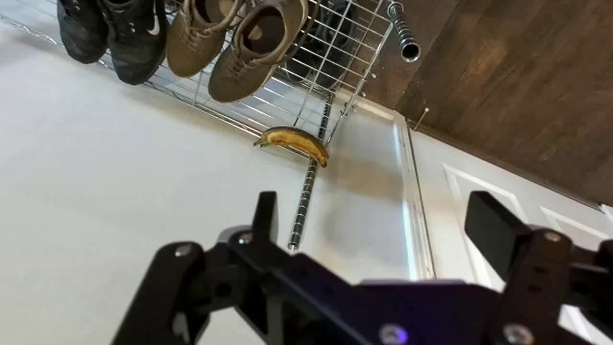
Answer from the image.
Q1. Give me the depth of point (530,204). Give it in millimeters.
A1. 1282

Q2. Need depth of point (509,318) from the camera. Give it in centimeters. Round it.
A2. 7

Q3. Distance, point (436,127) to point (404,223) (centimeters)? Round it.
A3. 67

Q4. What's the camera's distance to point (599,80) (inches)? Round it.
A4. 47

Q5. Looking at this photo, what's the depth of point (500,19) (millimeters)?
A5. 1147

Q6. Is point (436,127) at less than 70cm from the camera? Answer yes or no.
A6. no

